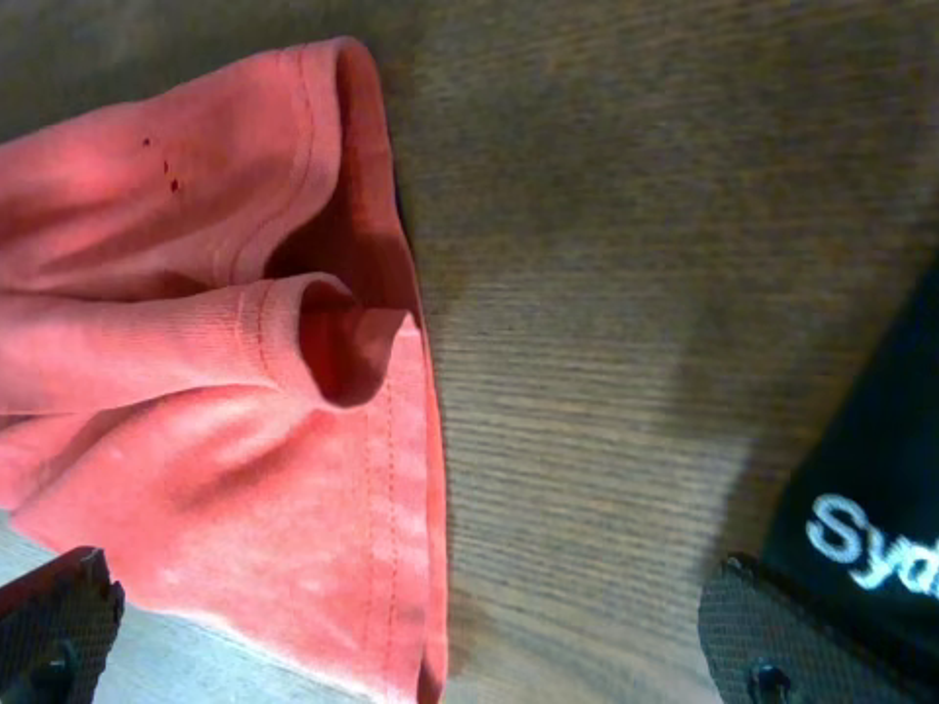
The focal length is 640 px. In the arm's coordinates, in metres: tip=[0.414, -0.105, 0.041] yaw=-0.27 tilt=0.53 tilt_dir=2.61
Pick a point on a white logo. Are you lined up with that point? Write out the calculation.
White logo: at (934, 573)
Going straight down, the gripper lands at: (524, 454)
Gap right in the image: about 0.069 m
Gap up in the image: about 0.001 m
Image right, in the arm's axes = (cos(yaw), sin(yaw)) = (cos(-0.27), sin(-0.27)) = (0.964, -0.267)
Image up, in the arm's axes = (-sin(yaw), cos(yaw)) = (0.267, 0.964)
Move = gap right * image right + gap up * image up = 0.069 * (0.964, -0.267) + 0.001 * (0.267, 0.964) = (0.067, -0.017) m
Target = tip + move = (0.414, -0.105) + (0.067, -0.017) = (0.481, -0.122) m
Distance to move = sqrt(0.067^2 + (-0.017)^2) = 0.069 m
Lined up (within 0.02 m)? 0.069 >= 0.02, so no
